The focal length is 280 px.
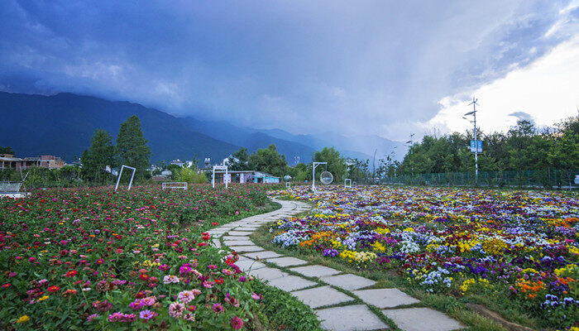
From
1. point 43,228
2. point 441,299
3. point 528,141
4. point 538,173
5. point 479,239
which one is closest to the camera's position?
point 441,299

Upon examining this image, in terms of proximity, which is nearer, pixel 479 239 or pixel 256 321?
pixel 256 321

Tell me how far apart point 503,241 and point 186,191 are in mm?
9885

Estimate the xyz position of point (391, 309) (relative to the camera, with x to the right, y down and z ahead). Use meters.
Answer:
(0.91, 1.28, 2.51)

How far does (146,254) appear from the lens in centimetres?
255

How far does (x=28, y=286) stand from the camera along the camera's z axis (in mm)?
1946

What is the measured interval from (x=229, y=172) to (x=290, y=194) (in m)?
28.5

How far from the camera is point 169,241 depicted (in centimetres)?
281

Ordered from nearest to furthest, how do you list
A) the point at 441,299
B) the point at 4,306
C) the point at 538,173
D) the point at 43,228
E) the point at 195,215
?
the point at 4,306, the point at 441,299, the point at 43,228, the point at 195,215, the point at 538,173

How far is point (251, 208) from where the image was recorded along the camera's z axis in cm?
969

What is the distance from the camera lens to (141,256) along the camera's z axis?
2371mm

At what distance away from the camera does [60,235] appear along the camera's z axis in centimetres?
304

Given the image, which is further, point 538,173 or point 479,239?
point 538,173

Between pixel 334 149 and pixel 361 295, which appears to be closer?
pixel 361 295

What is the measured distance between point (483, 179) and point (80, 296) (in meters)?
25.8

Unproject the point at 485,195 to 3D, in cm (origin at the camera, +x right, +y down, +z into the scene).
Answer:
(860, 132, 1232)

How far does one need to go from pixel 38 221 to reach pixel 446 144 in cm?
4982

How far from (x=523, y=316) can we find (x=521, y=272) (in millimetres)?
921

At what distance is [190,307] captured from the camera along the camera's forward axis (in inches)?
60.0

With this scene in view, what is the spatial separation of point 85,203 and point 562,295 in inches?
310

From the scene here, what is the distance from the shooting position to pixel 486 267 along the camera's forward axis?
3.41m

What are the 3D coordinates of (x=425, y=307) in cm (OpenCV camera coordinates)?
(124, 130, 257)

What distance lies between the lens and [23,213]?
14.7 ft
